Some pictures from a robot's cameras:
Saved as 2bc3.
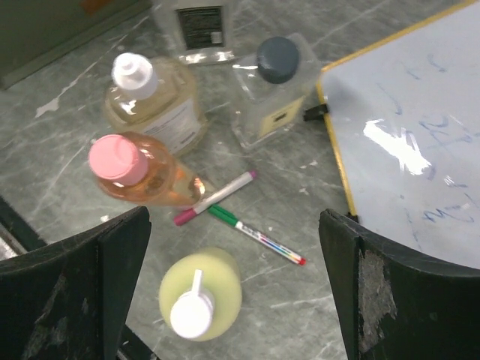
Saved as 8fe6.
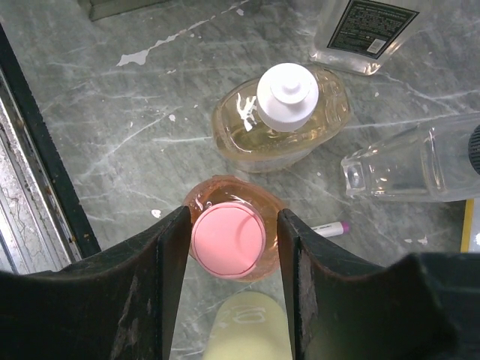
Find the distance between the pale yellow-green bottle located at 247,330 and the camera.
Somewhere near 8.6 inches.

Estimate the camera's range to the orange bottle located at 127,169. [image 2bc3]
The camera is 7.6 inches from the orange bottle located at 127,169.

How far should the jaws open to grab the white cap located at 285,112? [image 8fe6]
I'd put it at 1.2 inches.

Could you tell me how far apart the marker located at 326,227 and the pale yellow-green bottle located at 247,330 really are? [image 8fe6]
Straight line: 5.3 inches.

